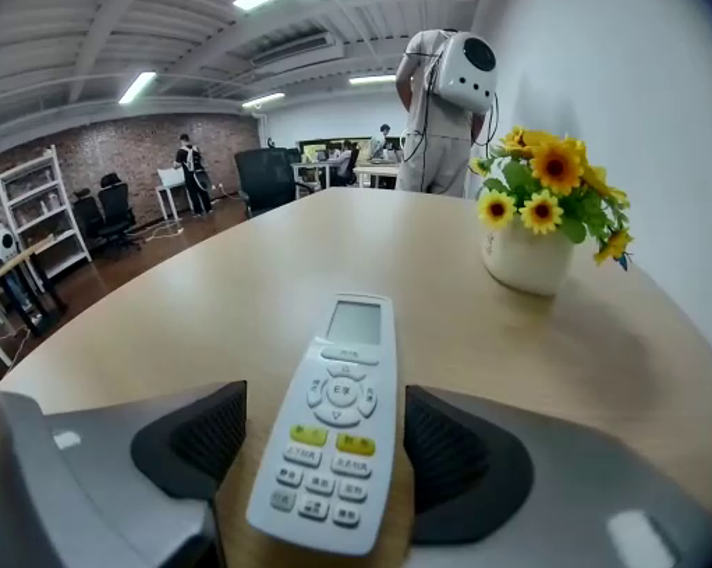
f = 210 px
Question: Estimate depth: the point at column 329, row 181. No need to be exact.
Answer: 145 inches

Question: i need the depth for the point at column 307, row 429
No need to be exact.
Answer: 3 inches

Question: Find the real distance, not the image one, between the point at column 375, row 372 and the point at column 238, row 148. No need to be exact.
Answer: 253 inches

Question: What's the camera's distance to the point at column 332, row 345? No need to be exact.
Answer: 4 inches

Question: is the point at column 375, row 372 further away than 2 inches from cam
Answer: yes

Question: Which is the more distant of the point at column 238, row 148 and the point at column 506, row 252?
Answer: the point at column 238, row 148

Question: So how far away from us is the point at column 314, row 294 in this picture? No need to be exact.
Answer: 7 inches

